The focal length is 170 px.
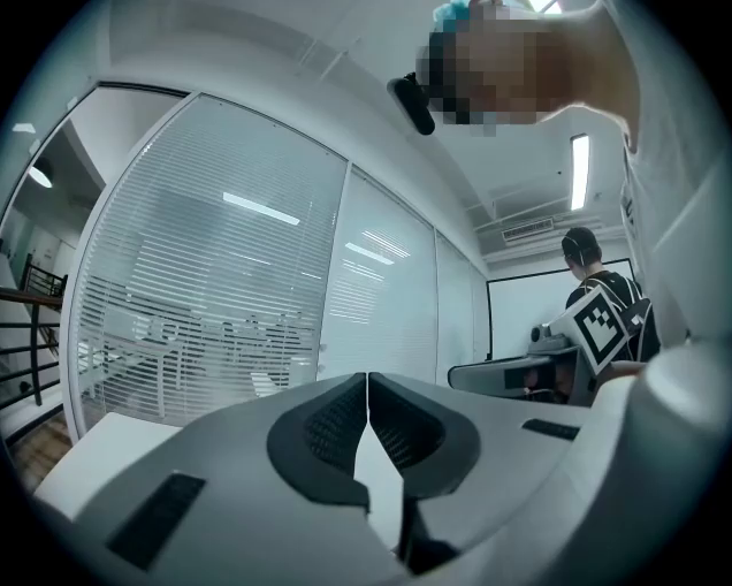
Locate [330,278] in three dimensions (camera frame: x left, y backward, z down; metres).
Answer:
(0.177, -0.863, -0.076)

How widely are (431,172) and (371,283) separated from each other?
2074 mm

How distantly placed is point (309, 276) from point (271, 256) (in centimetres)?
19.4

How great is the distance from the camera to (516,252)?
9.019 ft

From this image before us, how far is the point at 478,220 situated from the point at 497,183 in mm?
966

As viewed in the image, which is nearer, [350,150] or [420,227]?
[350,150]

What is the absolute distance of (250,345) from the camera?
1.938 ft

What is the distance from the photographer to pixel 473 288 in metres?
2.416

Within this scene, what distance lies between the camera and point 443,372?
1.524 meters

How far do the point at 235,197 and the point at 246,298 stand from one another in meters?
0.448

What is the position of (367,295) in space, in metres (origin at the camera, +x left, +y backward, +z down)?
(-0.010, -1.005, 0.013)

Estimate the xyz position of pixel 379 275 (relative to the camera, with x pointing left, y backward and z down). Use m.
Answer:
(-0.084, -1.093, -0.110)

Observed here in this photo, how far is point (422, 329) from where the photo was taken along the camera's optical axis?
1346 millimetres

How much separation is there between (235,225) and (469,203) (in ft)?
11.277

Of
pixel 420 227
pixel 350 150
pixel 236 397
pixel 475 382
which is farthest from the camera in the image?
pixel 420 227

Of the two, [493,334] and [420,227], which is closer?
[493,334]

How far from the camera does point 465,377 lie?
150 millimetres

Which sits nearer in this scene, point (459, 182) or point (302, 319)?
point (302, 319)

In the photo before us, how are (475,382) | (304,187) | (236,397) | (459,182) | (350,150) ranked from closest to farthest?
(475,382)
(236,397)
(304,187)
(350,150)
(459,182)

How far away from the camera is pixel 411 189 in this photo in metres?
1.566

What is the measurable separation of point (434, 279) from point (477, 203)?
226.2 centimetres

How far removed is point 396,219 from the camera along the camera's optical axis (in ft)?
4.312

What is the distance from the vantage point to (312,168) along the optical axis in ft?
2.808
